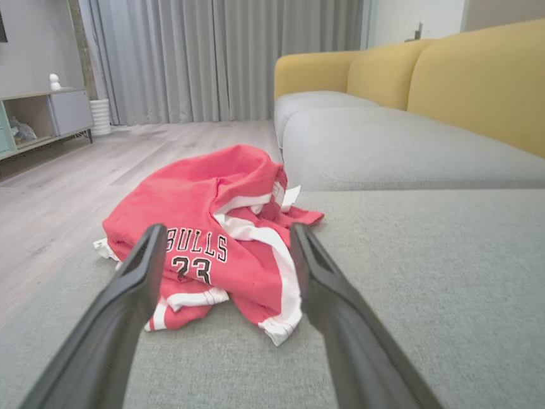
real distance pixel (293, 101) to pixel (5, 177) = 1.99 metres
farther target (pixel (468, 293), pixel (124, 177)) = Pixel (124, 177)
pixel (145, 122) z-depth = 3.61 metres
